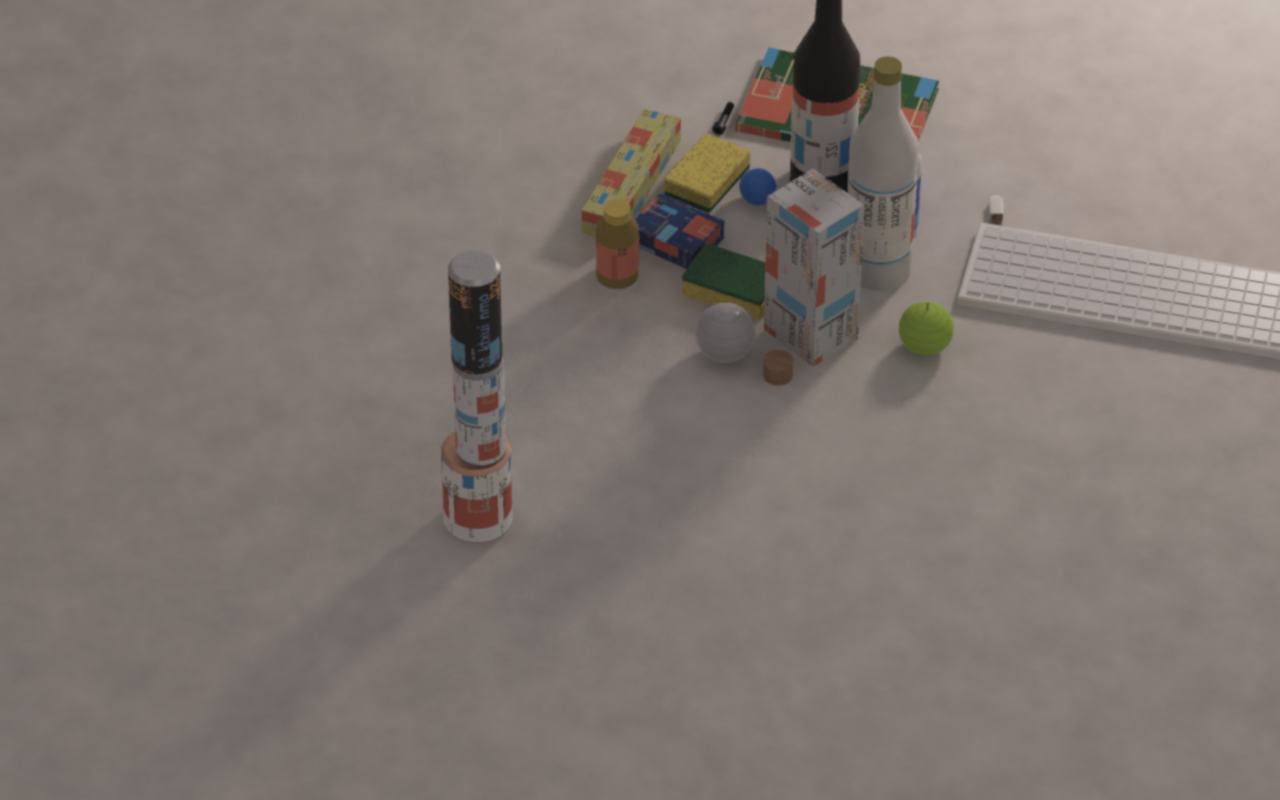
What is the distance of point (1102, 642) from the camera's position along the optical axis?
4882 millimetres

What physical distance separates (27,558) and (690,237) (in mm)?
854

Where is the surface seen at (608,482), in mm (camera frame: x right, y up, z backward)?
(-34, -89, -5050)

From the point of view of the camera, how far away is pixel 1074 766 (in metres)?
4.760

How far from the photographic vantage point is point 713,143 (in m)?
5.405

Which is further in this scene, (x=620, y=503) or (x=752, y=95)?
(x=752, y=95)

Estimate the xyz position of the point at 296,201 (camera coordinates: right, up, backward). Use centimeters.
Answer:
(-39.5, 22.8, -537.3)

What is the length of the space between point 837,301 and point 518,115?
21.51 inches

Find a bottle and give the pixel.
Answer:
[617,246]

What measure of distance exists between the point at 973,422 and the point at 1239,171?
52.9cm

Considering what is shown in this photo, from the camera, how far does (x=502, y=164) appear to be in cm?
541.9

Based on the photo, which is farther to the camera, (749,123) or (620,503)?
(749,123)

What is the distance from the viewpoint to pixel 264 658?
486.6cm

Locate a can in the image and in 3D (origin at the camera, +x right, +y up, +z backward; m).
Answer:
(480, 416), at (-0.166, -0.017, -4.856)

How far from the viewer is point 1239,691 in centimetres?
483.3

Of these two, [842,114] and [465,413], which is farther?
[842,114]

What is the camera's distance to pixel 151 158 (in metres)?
5.426

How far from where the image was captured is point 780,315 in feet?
16.987

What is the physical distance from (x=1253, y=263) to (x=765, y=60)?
0.645 m
